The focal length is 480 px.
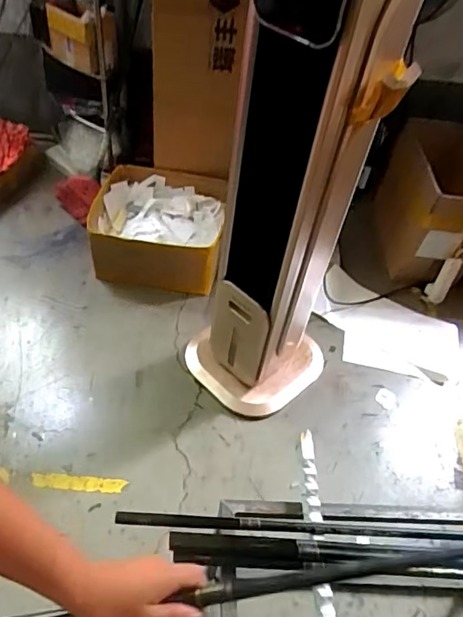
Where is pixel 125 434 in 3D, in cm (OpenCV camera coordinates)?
(-30.0, 36.2, 131.6)

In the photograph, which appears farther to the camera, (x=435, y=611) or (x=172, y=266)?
(x=172, y=266)

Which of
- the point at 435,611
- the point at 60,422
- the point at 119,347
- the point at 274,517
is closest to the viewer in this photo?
the point at 274,517

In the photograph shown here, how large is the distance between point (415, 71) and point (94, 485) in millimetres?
1140

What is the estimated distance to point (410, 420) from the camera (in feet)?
4.77

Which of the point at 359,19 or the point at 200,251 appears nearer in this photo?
the point at 359,19

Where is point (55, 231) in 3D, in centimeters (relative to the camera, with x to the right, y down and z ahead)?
(-67.0, -28.3, 183.8)

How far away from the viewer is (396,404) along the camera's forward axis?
4.871 feet

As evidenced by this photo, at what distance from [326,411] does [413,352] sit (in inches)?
15.38

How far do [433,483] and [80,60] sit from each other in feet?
5.71

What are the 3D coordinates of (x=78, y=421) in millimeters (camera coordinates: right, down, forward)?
(-445, 331, 1340)

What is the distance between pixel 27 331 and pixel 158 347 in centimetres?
42.8

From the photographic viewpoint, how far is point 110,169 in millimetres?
1867

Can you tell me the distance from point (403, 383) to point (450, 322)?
30.7 centimetres

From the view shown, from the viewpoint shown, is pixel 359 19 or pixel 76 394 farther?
pixel 76 394

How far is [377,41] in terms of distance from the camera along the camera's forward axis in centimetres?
81.7

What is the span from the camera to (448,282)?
1746 mm

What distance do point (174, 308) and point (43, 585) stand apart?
52.15 inches

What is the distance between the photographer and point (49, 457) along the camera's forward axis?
4.117 feet

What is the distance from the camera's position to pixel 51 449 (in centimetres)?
127.4

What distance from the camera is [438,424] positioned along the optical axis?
145.8cm

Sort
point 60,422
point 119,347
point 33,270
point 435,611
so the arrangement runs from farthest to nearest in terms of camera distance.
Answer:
point 33,270
point 119,347
point 60,422
point 435,611

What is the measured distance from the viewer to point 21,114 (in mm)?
2052
